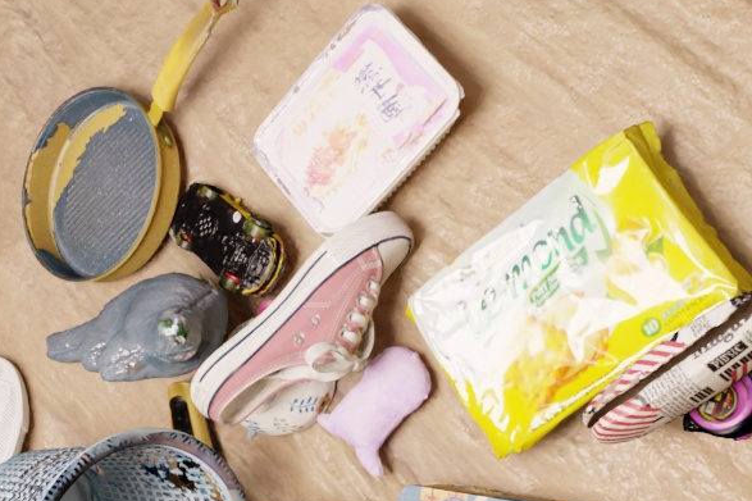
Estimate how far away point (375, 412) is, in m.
0.99
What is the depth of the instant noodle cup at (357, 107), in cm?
101.9
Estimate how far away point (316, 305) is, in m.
0.94
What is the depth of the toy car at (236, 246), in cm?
110.6
